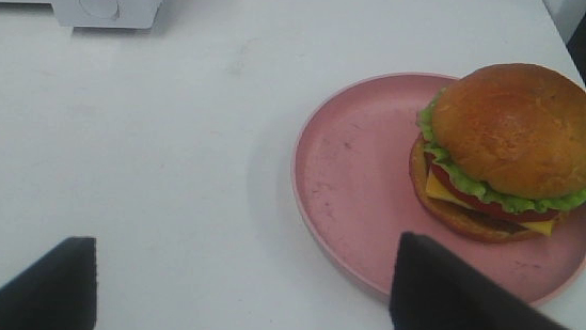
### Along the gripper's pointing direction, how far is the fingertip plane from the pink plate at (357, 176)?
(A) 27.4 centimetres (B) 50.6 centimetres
(A) 27.4 centimetres

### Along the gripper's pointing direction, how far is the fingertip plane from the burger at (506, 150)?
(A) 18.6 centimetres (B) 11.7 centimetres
(A) 18.6 centimetres

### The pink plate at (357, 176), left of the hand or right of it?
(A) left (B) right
(B) right

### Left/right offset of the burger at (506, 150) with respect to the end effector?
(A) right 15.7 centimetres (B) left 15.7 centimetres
(A) right 15.7 centimetres

